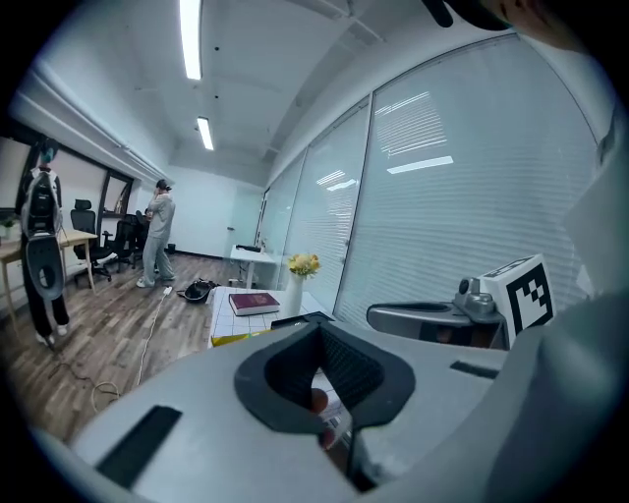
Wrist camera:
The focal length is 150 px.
(1) Which one is more distant from the lens: the surface at <384, 232> or the surface at <204, 195>?
Solution: the surface at <204, 195>
(2) Find the distance between the surface at <432, 240> and the surface at <384, 232>. Measure in cm. No need to be exact.
Solution: 22 centimeters
(3) Can you tell how much farther the camera is from the surface at <359, 309> than from the surface at <432, 240> (cm)? No need to be exact.
Solution: 25 centimeters
